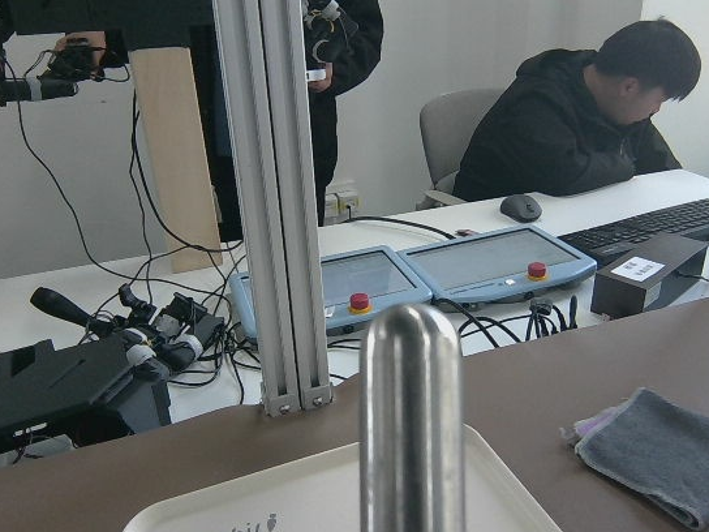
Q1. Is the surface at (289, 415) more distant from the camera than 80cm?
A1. no

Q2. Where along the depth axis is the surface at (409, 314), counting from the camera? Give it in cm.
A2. 10.8cm

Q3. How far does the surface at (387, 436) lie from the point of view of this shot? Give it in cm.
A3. 10.0cm

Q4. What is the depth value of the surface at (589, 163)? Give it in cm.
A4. 146.6cm

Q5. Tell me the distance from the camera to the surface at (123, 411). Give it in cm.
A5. 60.9cm

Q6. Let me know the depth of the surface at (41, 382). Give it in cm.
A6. 63.2cm

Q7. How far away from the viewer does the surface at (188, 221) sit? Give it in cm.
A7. 112.2cm

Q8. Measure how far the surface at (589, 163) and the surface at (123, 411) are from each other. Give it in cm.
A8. 123.9cm

